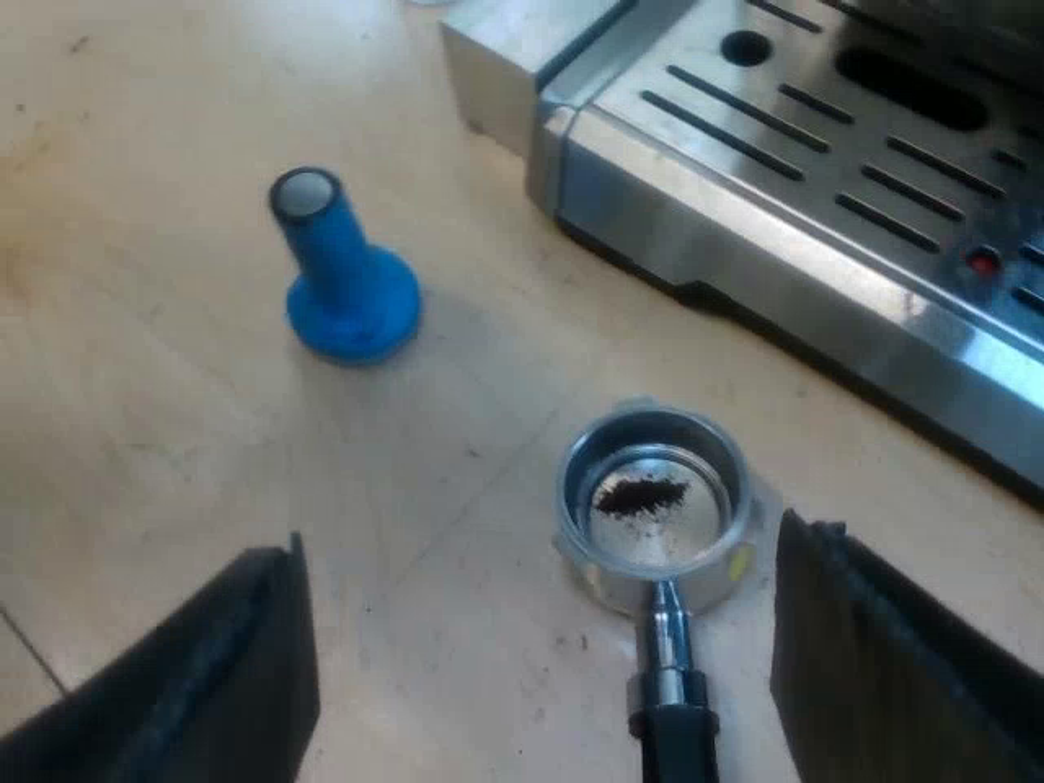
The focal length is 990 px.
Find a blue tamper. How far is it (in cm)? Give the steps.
Location: (340, 274)
Edge pixels: (267, 196), (395, 353)
Size in pixels = sqrt((395 - 267)^2 + (353 - 196)^2) = 203 px
Physical size: about 7.4 cm
Distance from the camera = focal length * physical size / size in pixels = 990 * 7.4 / 203 = 36.1 cm
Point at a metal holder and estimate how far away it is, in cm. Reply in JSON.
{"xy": [656, 506], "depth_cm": 31.4}
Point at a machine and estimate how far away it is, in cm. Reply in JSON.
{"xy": [506, 57], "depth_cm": 37.7}
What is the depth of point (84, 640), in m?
0.33
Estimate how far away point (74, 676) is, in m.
0.33
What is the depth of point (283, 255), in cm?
40.7
